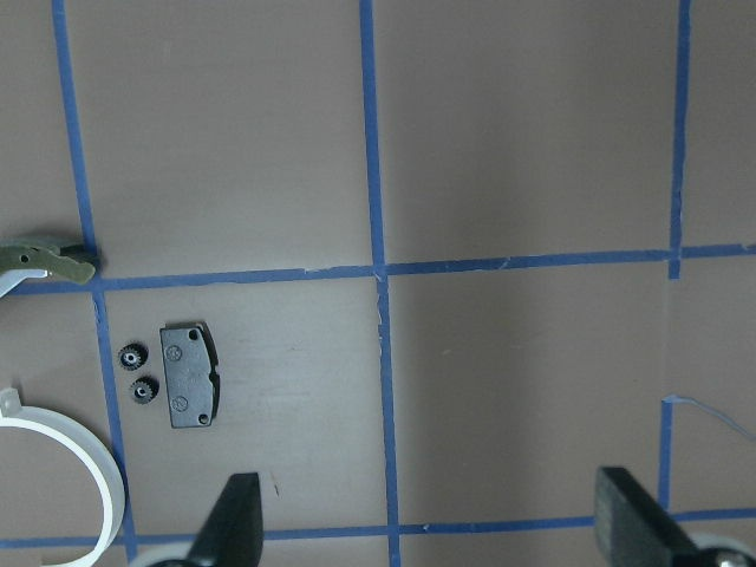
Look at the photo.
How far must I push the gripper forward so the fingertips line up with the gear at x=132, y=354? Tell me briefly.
Along the tool axis, the gear at x=132, y=354 sits beyond the tool tip by 11.7 inches.

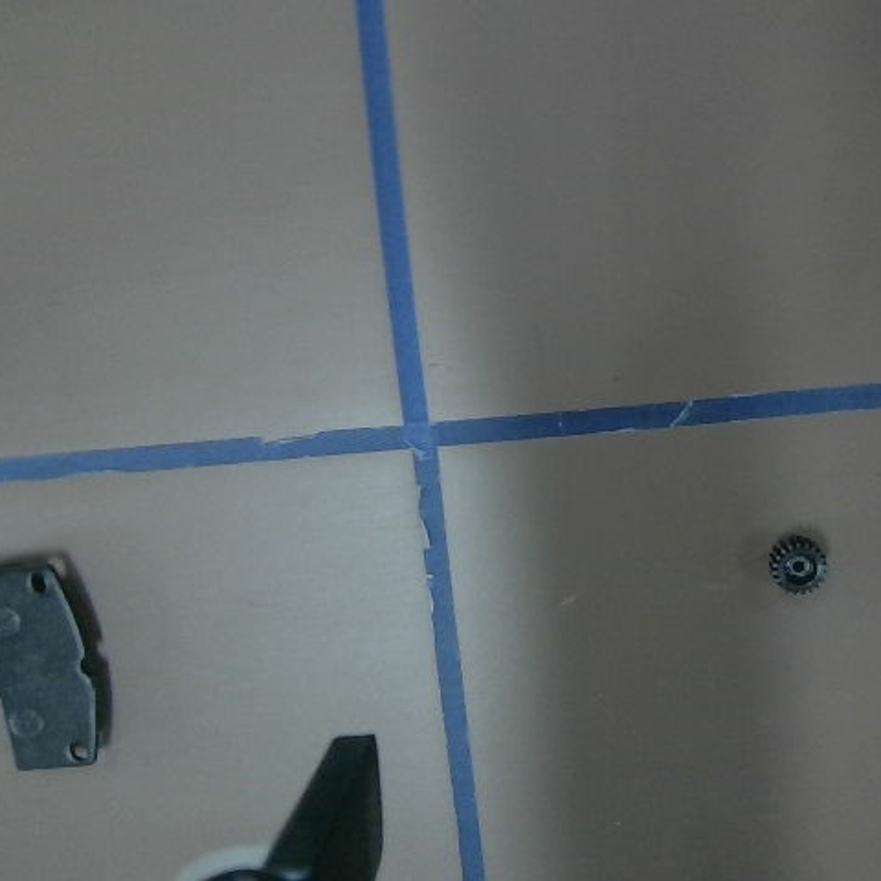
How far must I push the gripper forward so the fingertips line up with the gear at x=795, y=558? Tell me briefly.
Along the tool axis, the gear at x=795, y=558 sits beyond the tool tip by 7.0 inches.

